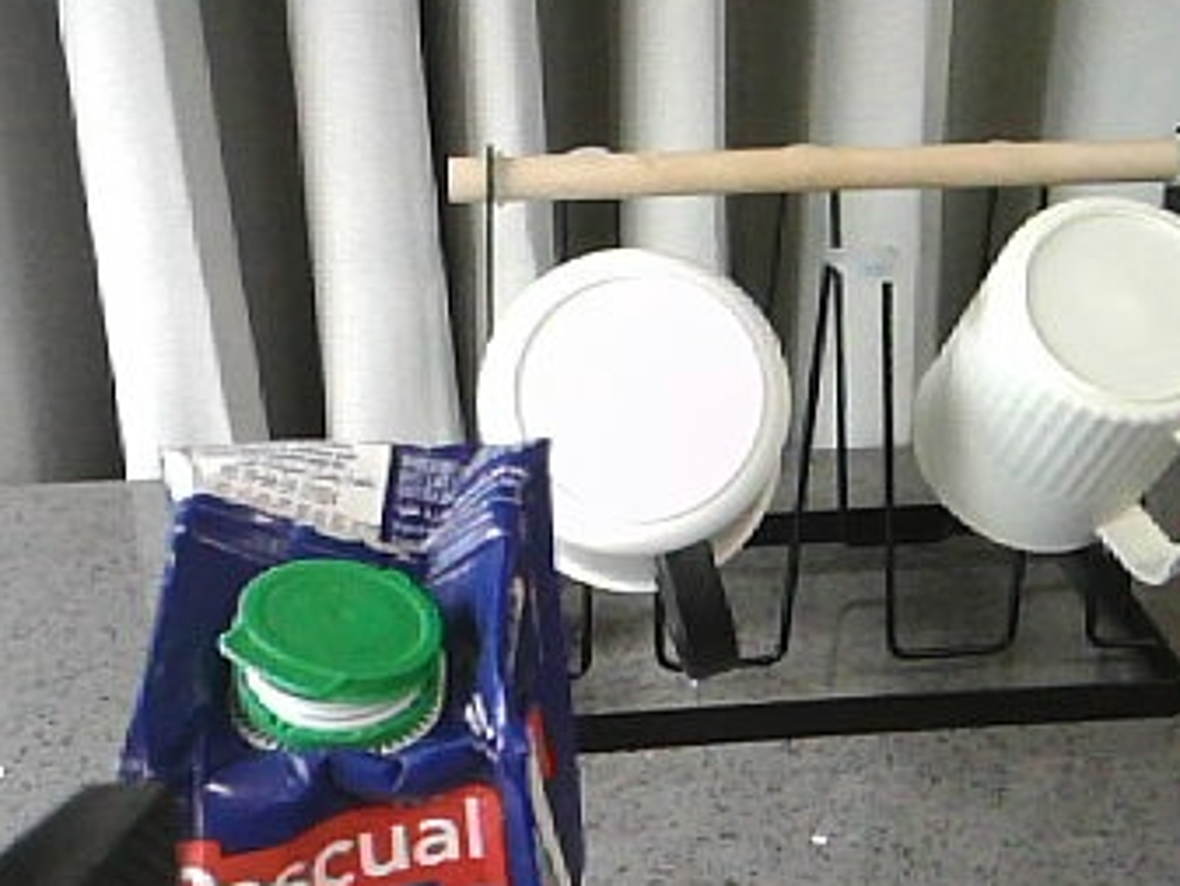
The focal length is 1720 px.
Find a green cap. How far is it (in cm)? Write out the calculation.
Pixel: (330, 642)
Edge pixels: (225, 654), (439, 654)
Span in the image = 439 − 225 = 214 px
Physical span ≈ 3.0 cm
Distance = focal length × physical span / span in the image = 1720 × 3.0 / 214 = 24.1 cm
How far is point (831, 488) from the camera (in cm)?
67.3
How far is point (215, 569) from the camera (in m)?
0.265
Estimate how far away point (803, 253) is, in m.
0.680
